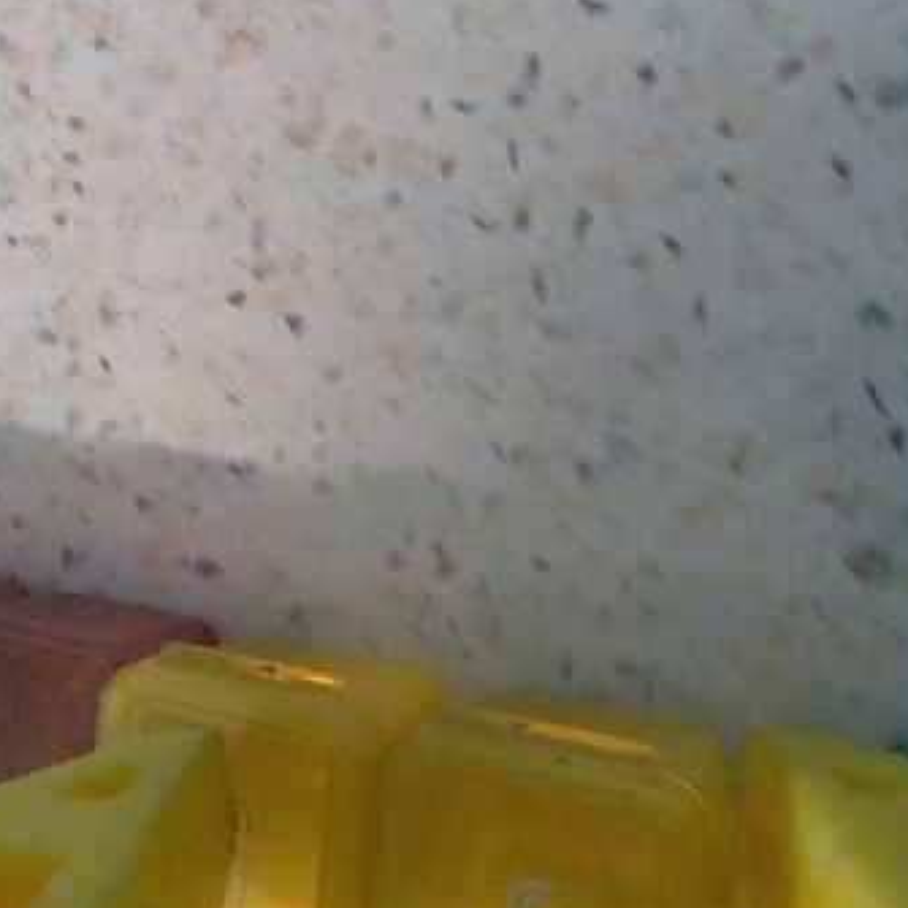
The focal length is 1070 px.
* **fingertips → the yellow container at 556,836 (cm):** 1.0
